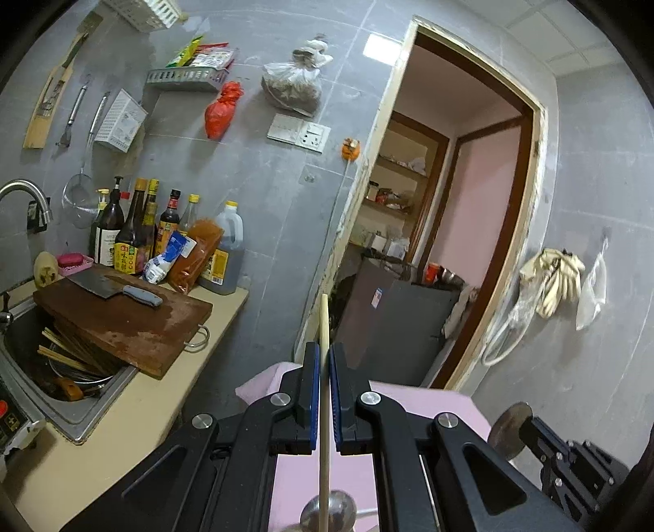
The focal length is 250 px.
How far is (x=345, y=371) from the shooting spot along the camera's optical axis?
100 mm

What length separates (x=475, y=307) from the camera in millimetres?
976

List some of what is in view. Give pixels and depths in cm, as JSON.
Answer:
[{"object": "doorway", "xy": [462, 196], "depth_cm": 154.4}]

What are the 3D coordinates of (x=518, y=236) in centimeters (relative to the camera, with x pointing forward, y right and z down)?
(79.5, 80.8, -20.0)

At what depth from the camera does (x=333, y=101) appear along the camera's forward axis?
0.612 m

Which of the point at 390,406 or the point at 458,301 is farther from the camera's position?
the point at 458,301

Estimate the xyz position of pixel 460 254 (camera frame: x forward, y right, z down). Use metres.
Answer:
(1.460, 0.892, -0.201)

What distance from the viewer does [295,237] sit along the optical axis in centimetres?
73.1

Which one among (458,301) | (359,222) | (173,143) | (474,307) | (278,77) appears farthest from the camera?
(359,222)

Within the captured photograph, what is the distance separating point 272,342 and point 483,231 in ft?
4.288

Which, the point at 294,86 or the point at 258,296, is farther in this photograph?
the point at 258,296

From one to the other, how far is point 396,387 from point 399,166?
6.273 feet

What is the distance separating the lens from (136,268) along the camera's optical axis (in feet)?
1.729

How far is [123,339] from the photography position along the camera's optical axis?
0.303 metres

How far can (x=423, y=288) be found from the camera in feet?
3.988

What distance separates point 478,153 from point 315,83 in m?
1.474

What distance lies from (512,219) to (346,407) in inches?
45.51

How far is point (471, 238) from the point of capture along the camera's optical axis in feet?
4.473
